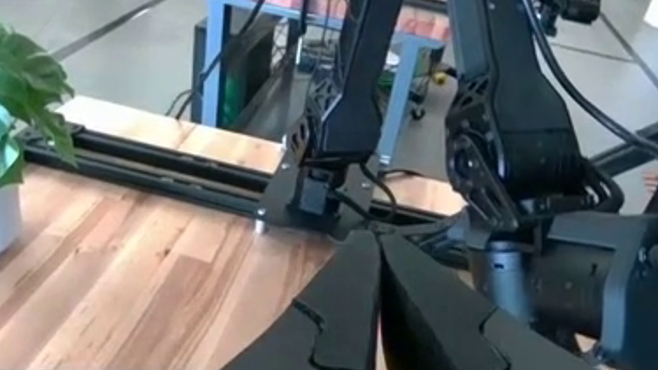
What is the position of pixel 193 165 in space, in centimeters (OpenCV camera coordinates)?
(-17.3, -2.5, 72.4)

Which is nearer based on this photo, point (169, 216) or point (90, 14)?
point (169, 216)

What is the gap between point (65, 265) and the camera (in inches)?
22.23

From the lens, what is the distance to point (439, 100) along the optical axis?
3057 millimetres

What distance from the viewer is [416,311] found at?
77 millimetres

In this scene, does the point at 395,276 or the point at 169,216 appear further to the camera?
the point at 169,216

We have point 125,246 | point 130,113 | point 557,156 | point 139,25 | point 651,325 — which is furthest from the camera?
point 139,25

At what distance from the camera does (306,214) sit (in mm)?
657

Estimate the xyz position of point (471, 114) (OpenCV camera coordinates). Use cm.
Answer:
(8.9, -4.4, 35.5)

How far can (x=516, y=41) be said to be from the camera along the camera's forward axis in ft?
1.189

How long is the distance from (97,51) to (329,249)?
2.861 meters

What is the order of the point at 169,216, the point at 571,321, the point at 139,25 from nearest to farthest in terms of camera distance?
the point at 571,321 < the point at 169,216 < the point at 139,25

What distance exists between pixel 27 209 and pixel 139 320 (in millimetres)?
216

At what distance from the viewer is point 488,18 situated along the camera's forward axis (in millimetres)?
359

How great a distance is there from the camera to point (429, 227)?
651 millimetres

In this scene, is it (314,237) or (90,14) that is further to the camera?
(90,14)

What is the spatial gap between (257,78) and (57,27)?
67.62 inches

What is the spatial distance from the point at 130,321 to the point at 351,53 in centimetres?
32.3

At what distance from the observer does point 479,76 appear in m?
0.357

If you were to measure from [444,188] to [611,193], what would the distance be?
0.434m

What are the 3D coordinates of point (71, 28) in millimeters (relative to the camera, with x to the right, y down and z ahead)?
(-1543, -933, 3338)

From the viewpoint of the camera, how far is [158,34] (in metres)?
3.439
